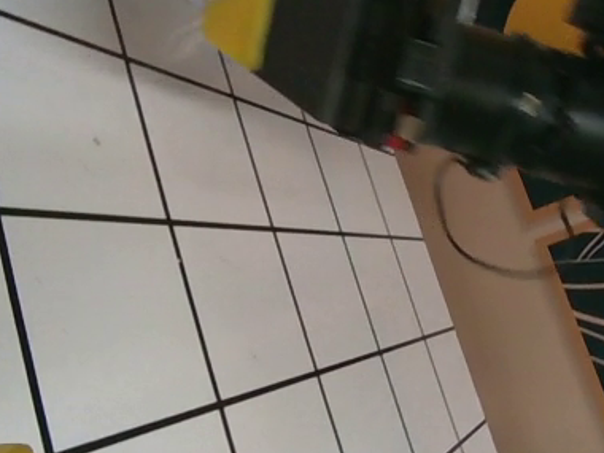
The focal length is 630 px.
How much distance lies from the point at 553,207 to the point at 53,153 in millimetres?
544

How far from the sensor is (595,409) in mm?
643

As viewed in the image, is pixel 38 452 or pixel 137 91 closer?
pixel 38 452

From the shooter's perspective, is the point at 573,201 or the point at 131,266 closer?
the point at 131,266

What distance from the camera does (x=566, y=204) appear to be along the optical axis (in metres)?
0.67

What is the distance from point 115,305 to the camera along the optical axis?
11.41 inches

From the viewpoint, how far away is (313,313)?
0.43 metres

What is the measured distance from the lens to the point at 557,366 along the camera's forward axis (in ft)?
2.18

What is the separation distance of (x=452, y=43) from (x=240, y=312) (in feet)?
0.65

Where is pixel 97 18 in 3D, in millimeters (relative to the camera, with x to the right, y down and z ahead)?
(-112, -115, 358)

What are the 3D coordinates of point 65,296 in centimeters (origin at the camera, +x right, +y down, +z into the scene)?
(-9.9, 3.0, 27.0)

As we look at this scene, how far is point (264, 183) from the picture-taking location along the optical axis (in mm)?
443

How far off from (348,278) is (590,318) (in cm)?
31.8

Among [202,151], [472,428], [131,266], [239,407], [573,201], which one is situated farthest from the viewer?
[573,201]

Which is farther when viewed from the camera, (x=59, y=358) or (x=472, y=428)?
(x=472, y=428)

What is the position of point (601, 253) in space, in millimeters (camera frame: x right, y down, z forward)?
(319, 29, 647)

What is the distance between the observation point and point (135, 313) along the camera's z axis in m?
0.30

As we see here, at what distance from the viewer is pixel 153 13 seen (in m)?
0.41

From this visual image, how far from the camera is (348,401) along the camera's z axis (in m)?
0.42

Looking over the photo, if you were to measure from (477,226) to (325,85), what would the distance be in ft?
1.67

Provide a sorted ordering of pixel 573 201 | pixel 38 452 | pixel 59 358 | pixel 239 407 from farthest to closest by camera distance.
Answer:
pixel 573 201
pixel 239 407
pixel 59 358
pixel 38 452

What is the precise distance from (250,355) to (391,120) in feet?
0.56

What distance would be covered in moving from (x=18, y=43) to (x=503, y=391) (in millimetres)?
594
